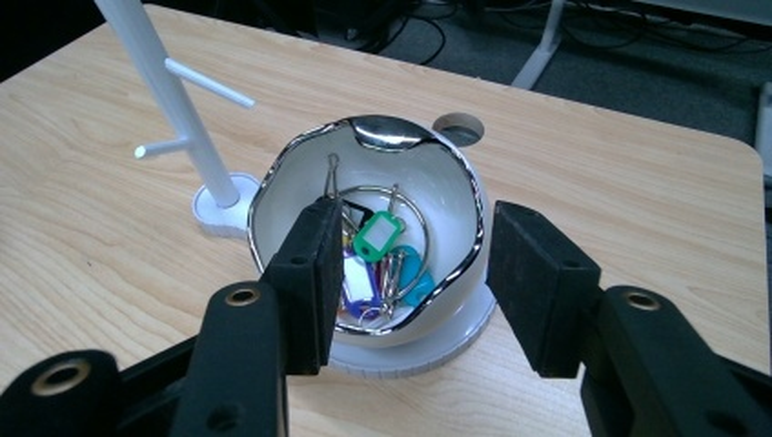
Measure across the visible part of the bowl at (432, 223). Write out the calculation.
Real size ≈ 13.5 cm
Opposite edges: (289, 144), (461, 308)
Size in pixels = sqrt((461 - 289)^2 + (308 - 144)^2) = 238 px
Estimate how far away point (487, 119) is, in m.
0.386
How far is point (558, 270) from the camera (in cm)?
7.3
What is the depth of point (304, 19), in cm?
155.0
